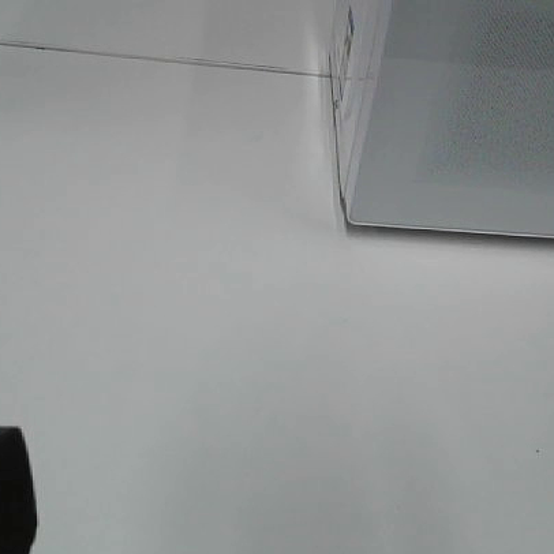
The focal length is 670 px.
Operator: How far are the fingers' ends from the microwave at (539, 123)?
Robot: 0.411 meters
